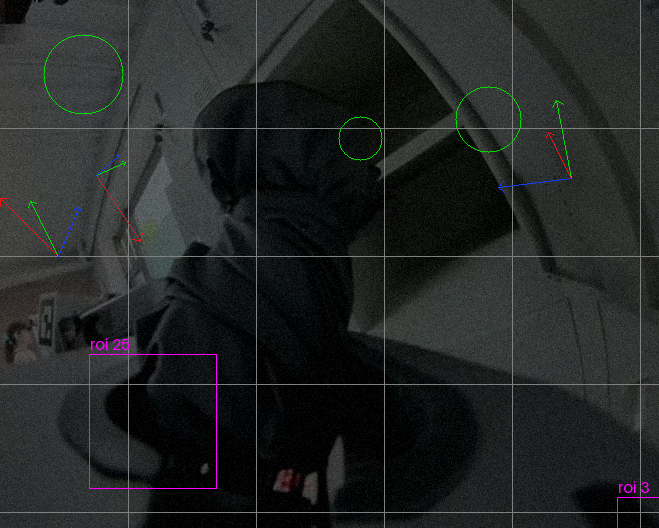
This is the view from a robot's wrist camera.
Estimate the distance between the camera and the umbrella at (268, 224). 0.097 m
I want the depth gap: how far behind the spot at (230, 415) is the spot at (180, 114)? 0.388 m
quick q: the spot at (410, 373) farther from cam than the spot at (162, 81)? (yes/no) no
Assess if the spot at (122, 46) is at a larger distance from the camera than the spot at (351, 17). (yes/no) yes
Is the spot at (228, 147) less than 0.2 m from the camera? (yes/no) yes
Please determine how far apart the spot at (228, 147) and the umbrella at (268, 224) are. 0.039 m
